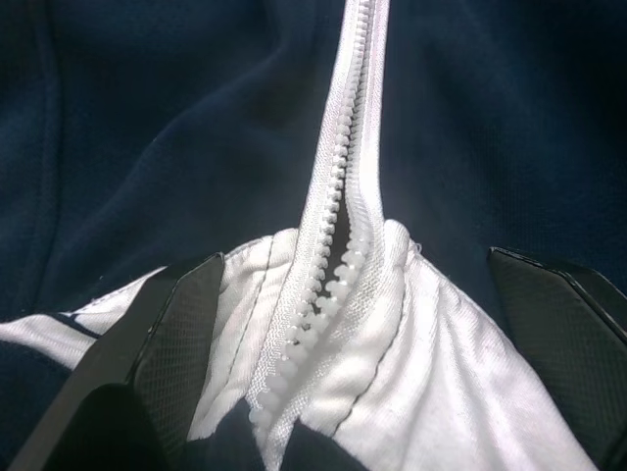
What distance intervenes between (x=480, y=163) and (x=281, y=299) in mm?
68

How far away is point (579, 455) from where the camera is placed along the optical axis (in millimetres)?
67

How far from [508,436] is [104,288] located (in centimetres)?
9.7

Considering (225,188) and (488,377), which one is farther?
(225,188)

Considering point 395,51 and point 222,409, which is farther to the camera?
point 395,51

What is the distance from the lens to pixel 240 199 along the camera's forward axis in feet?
0.356

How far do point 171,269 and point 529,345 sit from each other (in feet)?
0.261

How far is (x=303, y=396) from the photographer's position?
0.242 ft

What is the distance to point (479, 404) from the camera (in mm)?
75

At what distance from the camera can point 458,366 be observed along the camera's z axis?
0.080 metres

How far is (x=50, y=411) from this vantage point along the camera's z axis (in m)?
0.054

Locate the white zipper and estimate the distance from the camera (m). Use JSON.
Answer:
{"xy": [337, 235], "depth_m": 0.092}

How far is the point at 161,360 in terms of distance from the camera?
0.064 m

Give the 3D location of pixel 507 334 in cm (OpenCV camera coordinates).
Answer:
(4.7, 2.4, 9.3)

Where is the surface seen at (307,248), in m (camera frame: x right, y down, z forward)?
(-0.001, 0.003, 0.089)

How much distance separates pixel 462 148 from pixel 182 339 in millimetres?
89

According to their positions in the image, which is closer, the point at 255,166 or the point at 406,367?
the point at 406,367

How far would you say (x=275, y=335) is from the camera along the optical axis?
3.15 inches
